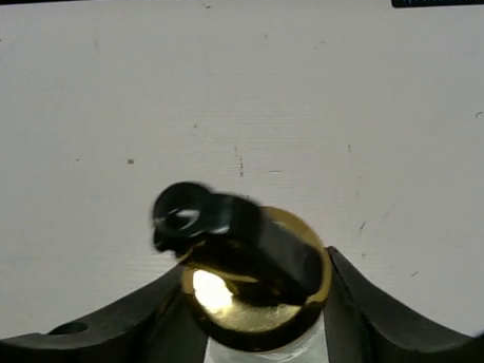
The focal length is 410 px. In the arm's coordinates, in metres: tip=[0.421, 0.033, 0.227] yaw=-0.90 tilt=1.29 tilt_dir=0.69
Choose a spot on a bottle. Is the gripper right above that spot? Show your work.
Bottle: at (258, 271)
Going straight down, the gripper lands at: (296, 327)
Offset right in the image ≈ 0.006 m (measured in the arm's xy plane; from this camera angle, the point appears left of the landing spot)
Offset up in the image ≈ -0.023 m (measured in the arm's xy plane; from this camera angle, the point appears above the landing spot)
Image right, in the arm's axes = (cos(yaw), sin(yaw)) = (cos(-0.90), sin(-0.90)) = (0.622, -0.783)
Image up, in the arm's axes = (-sin(yaw), cos(yaw)) = (0.783, 0.622)
Move = offset right × image right + offset up × image up = 0.006 × (0.622, -0.783) + (-0.023) × (0.783, 0.622) = (-0.014, -0.019) m
Target = tip + move = (0.421, 0.033) + (-0.014, -0.019) = (0.407, 0.014) m
Length of the move = √((-0.014)² + (-0.019)²) = 0.024 m
Lined up (within 0.02 m)? 0.024 ≥ 0.02, so no
